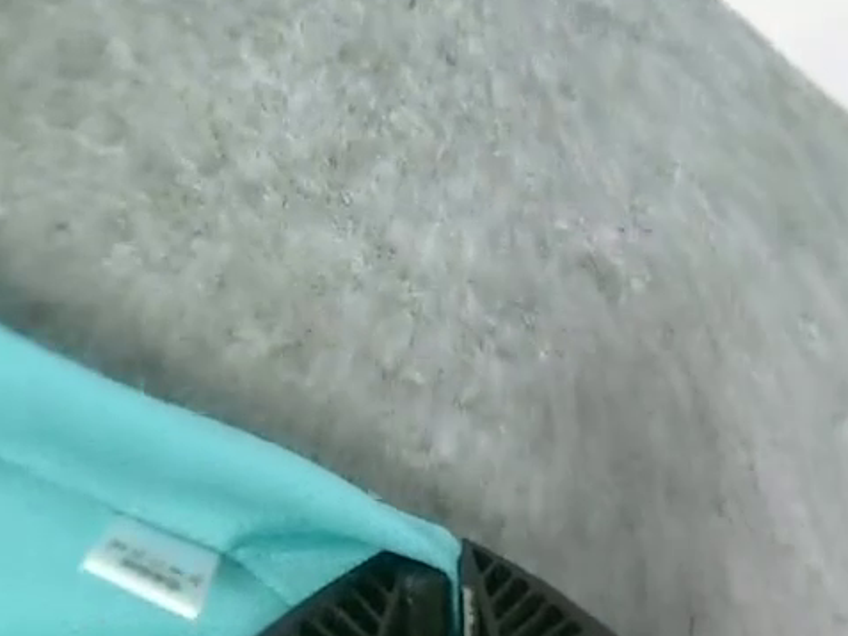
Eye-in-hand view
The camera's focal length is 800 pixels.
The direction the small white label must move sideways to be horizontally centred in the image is right.
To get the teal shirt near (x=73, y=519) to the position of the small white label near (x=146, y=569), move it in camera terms 0.4 inches to the right, 0.3 inches down and 0.1 inches forward.
